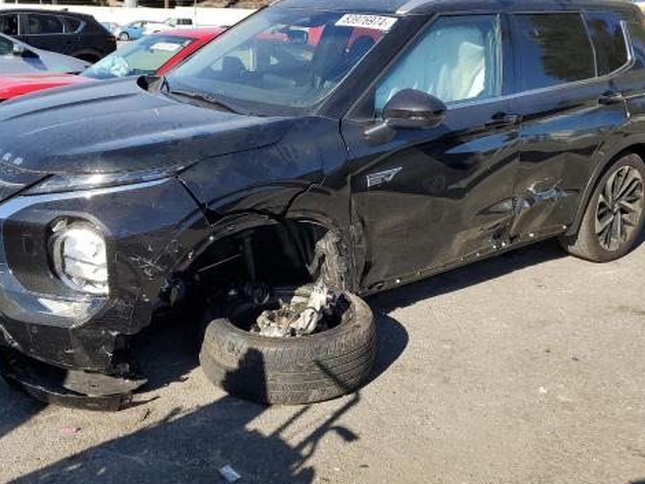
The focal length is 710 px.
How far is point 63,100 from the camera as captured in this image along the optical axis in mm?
3883

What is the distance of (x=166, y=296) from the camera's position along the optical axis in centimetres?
308

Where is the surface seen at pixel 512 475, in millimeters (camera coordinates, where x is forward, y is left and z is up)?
(3038, -794, -975)

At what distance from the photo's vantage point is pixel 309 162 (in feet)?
11.0

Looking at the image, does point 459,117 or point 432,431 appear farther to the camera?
point 459,117

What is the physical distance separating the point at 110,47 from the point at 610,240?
11.9m

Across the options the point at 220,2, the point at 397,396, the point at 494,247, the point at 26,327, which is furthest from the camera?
the point at 220,2

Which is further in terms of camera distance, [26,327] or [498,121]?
[498,121]

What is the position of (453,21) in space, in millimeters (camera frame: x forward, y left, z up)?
(4077, -752, 1270)

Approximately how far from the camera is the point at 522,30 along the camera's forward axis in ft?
14.5

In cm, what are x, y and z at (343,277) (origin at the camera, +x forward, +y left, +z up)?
(362, -11, -18)

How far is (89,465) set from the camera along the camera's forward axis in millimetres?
2900

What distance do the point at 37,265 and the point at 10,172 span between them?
0.45m

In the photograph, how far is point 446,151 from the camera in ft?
12.7

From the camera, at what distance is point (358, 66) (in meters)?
3.69

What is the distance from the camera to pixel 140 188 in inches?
113

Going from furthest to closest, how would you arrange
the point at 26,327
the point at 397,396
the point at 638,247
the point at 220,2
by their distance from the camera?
the point at 220,2 > the point at 638,247 > the point at 397,396 > the point at 26,327

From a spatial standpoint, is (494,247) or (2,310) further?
(494,247)

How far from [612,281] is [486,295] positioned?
1.07 m

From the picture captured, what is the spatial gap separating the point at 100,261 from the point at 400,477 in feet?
4.95

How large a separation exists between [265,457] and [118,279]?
97cm

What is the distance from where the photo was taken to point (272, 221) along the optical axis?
128 inches

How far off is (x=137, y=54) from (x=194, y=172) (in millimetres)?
5247
